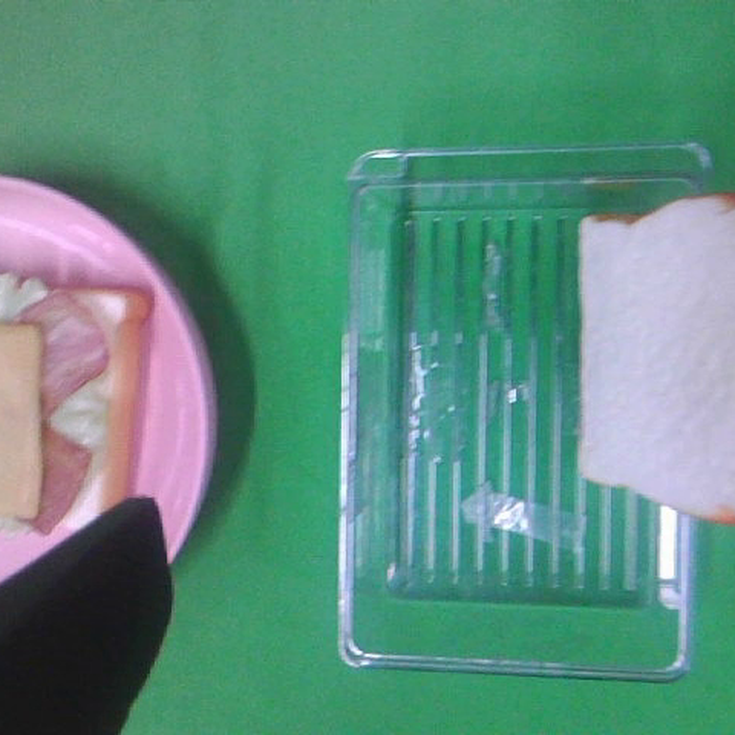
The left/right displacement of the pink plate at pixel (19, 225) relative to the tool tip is 18.8 cm to the left.
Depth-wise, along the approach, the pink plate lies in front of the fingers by 24.8 cm.
